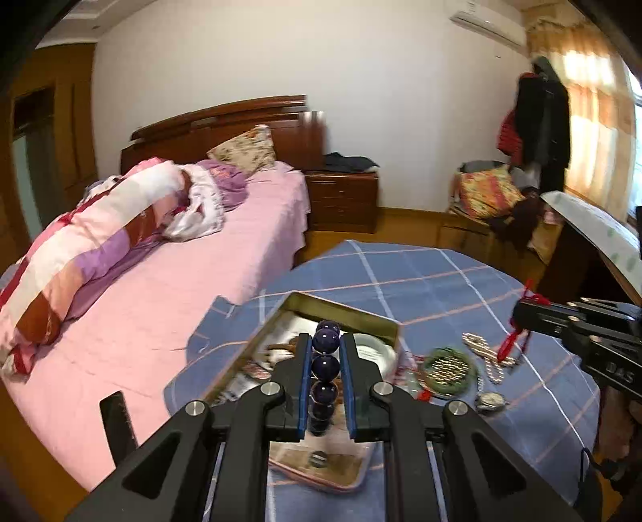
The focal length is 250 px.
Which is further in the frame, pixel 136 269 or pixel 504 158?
pixel 504 158

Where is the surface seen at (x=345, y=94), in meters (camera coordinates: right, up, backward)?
(0.181, 1.478, -1.600)

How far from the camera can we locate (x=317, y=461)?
0.597ft

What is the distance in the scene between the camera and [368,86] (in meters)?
1.54

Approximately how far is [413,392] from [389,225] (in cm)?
192.9

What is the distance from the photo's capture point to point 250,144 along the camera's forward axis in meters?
1.53

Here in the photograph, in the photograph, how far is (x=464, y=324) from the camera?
0.33m

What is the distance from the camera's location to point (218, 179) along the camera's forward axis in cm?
107.8

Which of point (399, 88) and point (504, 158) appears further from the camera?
point (504, 158)

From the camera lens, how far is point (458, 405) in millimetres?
64

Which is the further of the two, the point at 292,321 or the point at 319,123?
the point at 319,123

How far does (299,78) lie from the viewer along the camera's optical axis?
59.95 inches

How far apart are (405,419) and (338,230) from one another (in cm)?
187.5

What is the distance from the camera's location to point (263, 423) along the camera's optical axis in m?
0.07

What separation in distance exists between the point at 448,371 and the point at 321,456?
0.573 ft

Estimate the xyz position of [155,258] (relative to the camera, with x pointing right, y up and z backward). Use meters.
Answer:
(-0.607, 0.067, -0.748)

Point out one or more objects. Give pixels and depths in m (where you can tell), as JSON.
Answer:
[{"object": "green bangle", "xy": [450, 368]}, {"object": "blue checked round table", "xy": [441, 273], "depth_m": 0.431}, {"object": "pink bed", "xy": [161, 261], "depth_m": 0.735}, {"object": "white bangle", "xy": [373, 349]}, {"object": "dark phone", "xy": [116, 426]}, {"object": "pearl necklace", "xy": [488, 357]}]

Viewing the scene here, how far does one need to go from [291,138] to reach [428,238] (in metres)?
1.33
